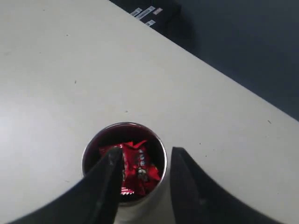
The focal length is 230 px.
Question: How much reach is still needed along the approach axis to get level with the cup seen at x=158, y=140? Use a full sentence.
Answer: The approach-axis offset between the TCP and the cup seen at x=158, y=140 is 6.2cm.

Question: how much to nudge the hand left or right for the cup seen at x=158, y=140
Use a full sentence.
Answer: The left-right offset of the cup seen at x=158, y=140 with respect to the end effector is 1.0cm to the right.

